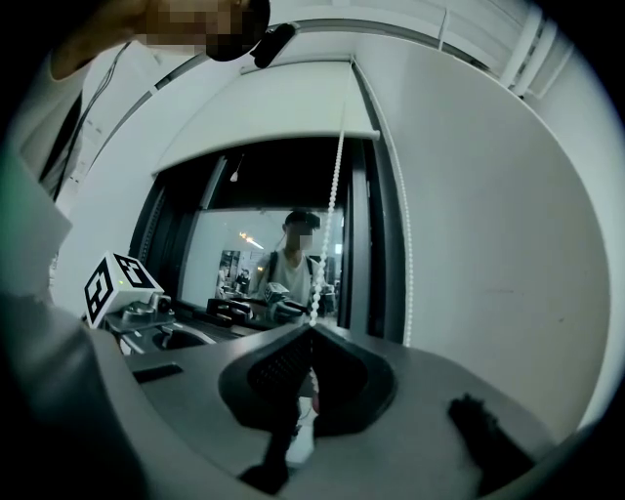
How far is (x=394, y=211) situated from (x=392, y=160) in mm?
132

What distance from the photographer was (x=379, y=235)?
250mm

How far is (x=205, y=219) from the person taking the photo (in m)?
0.577

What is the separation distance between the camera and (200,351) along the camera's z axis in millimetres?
52

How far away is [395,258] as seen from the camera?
0.217 m

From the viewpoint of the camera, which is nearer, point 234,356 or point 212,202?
point 234,356

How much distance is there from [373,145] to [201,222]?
0.716 metres

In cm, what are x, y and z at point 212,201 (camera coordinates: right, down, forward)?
(-45.2, -22.2, 57.3)

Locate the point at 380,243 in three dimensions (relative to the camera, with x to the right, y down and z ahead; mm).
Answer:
(119, -12, 245)

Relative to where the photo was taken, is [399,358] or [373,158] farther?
[373,158]

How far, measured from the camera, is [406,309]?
0.635 feet

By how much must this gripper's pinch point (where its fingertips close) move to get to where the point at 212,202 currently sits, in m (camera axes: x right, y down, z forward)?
(-0.444, -0.270, 0.466)

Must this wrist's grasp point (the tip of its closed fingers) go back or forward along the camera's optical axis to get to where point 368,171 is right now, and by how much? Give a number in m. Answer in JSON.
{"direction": "forward", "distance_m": 0.208}

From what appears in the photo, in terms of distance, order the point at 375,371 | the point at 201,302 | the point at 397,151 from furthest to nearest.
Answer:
the point at 201,302 > the point at 397,151 > the point at 375,371

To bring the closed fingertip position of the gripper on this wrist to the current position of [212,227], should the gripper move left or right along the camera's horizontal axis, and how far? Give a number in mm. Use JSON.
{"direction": "left", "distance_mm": 435}

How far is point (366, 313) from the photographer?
0.776ft

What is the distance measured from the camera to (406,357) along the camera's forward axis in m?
0.051

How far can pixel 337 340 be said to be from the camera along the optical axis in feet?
0.268

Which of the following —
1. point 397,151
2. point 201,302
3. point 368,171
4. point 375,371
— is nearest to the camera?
point 375,371

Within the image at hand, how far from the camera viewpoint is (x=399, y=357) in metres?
0.052

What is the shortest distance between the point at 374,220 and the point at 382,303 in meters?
0.159

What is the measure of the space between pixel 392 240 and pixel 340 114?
0.358 metres

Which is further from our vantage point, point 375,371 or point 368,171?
point 368,171

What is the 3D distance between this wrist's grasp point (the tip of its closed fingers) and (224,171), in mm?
782

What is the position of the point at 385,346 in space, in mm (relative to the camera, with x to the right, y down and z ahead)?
(38, 51, 66)

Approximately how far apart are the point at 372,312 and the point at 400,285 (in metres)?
0.070

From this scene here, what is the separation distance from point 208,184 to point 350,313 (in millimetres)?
781
